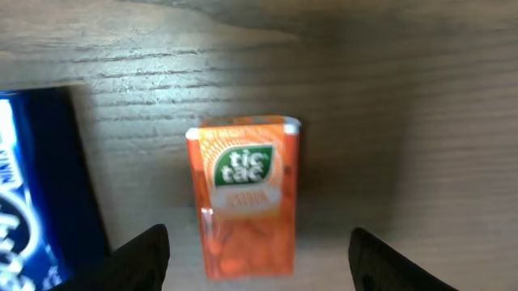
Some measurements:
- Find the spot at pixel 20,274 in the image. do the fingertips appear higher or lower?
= higher
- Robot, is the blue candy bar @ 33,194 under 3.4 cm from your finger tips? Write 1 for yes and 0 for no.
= 0
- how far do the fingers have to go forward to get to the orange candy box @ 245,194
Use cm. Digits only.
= 0.6
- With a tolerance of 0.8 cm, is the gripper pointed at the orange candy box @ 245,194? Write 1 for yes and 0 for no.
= 0
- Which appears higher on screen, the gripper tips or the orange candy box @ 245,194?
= the orange candy box @ 245,194
